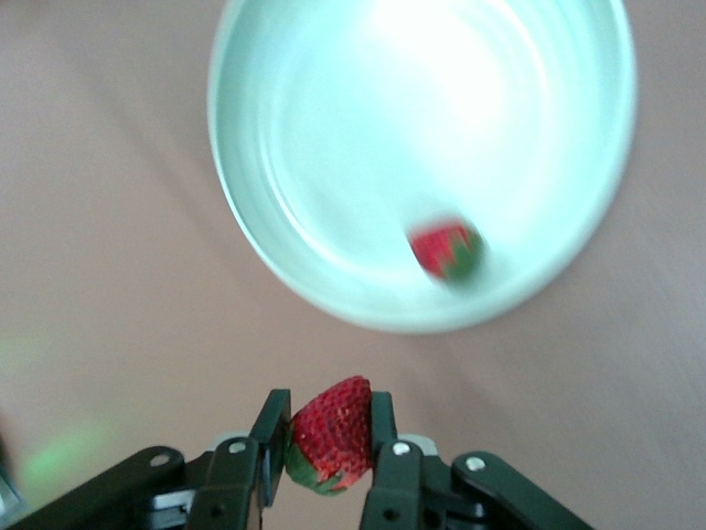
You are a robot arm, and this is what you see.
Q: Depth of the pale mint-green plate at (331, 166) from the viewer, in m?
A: about 0.233 m
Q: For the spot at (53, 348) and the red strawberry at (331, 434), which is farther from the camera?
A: the spot at (53, 348)
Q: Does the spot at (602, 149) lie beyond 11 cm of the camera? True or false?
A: true
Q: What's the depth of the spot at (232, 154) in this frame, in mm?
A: about 239 mm
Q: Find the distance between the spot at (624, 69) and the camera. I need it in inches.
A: about 6.3 in
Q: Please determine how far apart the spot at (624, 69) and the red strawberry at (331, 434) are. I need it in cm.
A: about 16.9 cm
